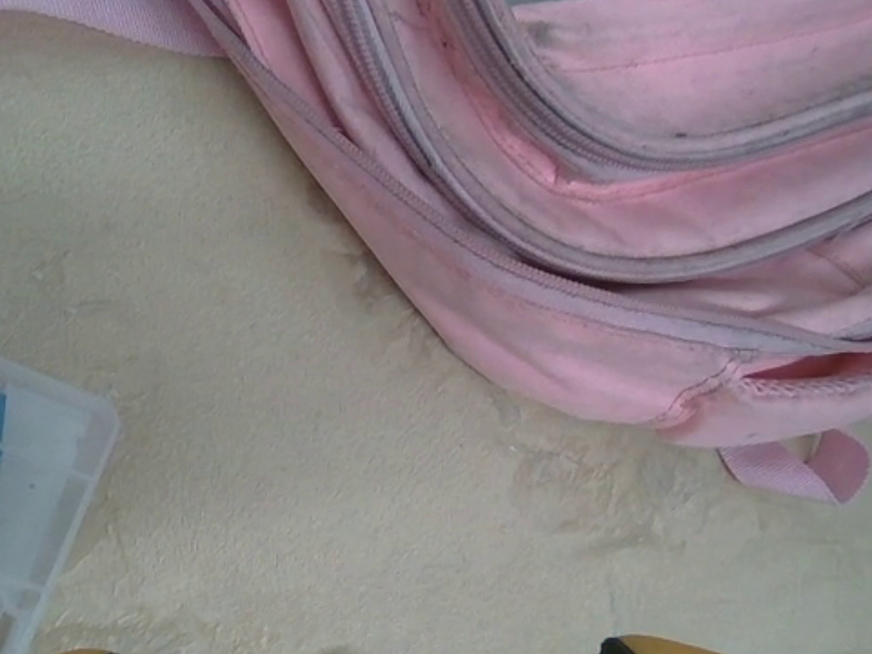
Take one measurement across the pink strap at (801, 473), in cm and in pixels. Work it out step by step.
Physical size ≈ 4.9 cm
Edge pixels: (743, 483), (868, 462)
Size in the image = √((868 - 743)² + (483 - 462)²) = 127 px
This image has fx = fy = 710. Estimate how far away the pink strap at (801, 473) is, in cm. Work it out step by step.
Depth = focal length · physical size / size in the image = 710 · 4.9 / 127 = 27.4 cm
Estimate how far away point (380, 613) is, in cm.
20.6
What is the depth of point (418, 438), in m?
0.221
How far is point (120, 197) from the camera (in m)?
0.194
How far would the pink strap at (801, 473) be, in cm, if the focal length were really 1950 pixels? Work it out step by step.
Depth = focal length · physical size / size in the image = 1950 · 4.9 / 127 = 75.2 cm
